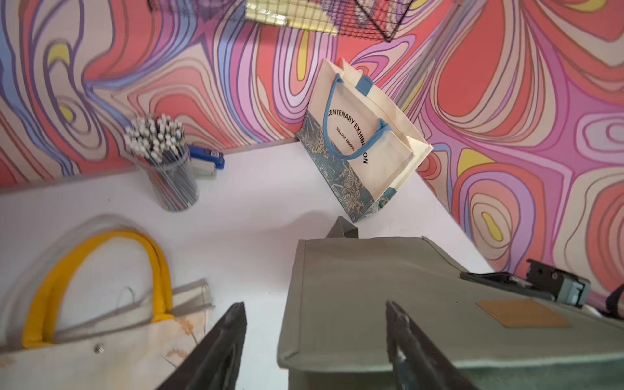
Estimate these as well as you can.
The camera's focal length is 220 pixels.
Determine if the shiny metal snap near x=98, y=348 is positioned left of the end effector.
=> Yes.
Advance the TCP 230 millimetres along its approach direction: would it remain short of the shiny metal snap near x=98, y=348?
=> No.
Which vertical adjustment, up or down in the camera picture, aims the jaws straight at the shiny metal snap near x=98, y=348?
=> Down in the wrist-cam view.
